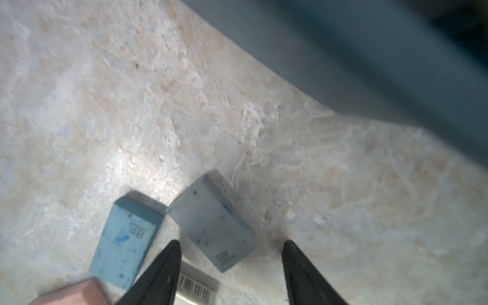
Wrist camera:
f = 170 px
> How far off are the gripper fingertips from the pale grey eraser near x=214, y=227?
1) 21 millimetres 2) 43 millimetres
1
> Say how the jaws should travel, in their own frame, to arrive at the blue eraser near x=123, y=245.
1) 58 millimetres right, 7 millimetres up, 3 millimetres back 2) 58 millimetres left, 7 millimetres up, 3 millimetres back
2
